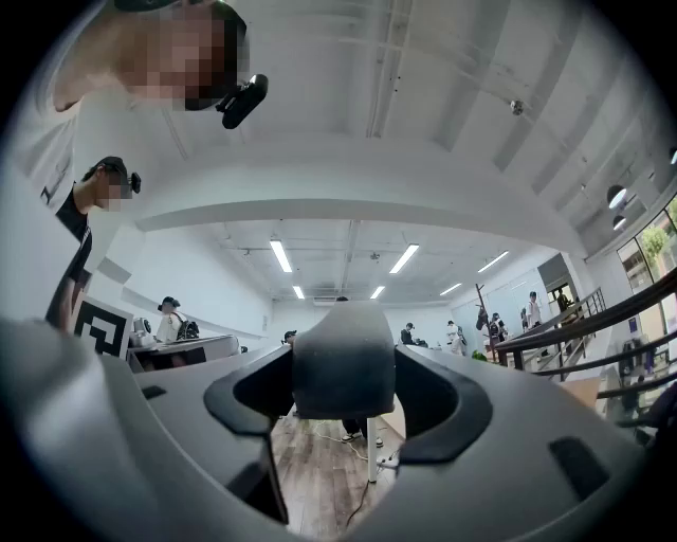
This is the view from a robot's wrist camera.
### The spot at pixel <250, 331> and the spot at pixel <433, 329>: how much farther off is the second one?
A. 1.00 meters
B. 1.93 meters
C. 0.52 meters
B.

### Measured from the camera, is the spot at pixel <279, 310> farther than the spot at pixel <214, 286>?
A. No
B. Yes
B.

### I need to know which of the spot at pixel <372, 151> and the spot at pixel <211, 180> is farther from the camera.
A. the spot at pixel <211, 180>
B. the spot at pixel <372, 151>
B.

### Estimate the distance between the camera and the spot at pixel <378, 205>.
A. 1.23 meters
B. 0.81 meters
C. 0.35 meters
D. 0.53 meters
A.

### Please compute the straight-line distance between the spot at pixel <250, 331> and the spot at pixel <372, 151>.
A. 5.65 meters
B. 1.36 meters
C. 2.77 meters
A.

